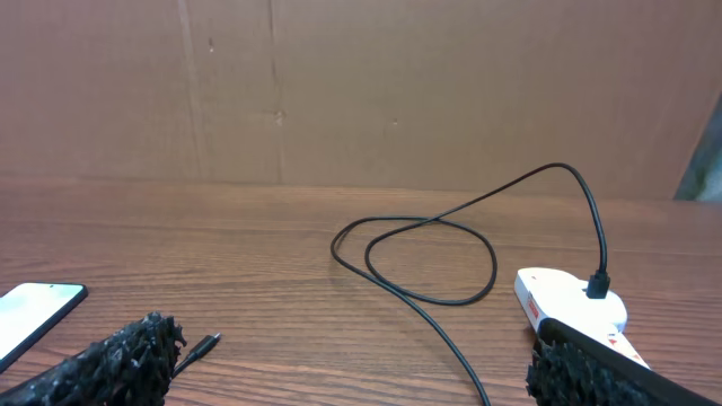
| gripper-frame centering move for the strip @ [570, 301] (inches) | right by 6.8, then down by 5.0 |
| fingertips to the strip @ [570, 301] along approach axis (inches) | 6.6 |
